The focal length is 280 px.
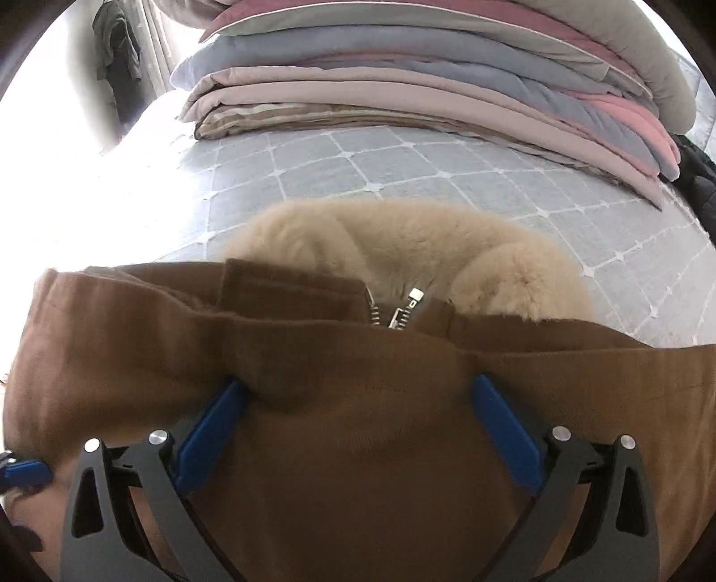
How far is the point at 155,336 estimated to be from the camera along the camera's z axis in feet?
0.384

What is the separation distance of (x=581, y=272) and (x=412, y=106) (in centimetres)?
31.6

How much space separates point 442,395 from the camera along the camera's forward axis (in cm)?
12.2

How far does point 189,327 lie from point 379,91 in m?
0.407

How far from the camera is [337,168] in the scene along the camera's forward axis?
323mm

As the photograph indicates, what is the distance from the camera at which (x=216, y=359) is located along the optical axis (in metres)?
0.119

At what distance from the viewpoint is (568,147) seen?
0.302 meters

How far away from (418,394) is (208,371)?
0.101m

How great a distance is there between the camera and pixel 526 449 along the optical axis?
2.69 inches

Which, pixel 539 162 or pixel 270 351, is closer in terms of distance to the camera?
pixel 270 351

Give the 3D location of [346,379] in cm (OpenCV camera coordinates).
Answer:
(-0.5, 3.5, 12.3)

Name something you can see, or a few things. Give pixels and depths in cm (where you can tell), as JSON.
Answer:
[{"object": "metal zipper", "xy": [400, 313]}, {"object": "bed", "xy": [403, 170], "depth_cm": 32.1}]

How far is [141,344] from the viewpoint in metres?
0.116

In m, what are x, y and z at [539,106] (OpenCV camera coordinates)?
(0.292, -0.316, 0.288)

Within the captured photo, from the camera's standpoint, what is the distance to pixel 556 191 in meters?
0.308

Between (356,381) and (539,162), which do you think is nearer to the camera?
(356,381)

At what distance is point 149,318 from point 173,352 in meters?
0.026

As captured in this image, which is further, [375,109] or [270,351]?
[375,109]
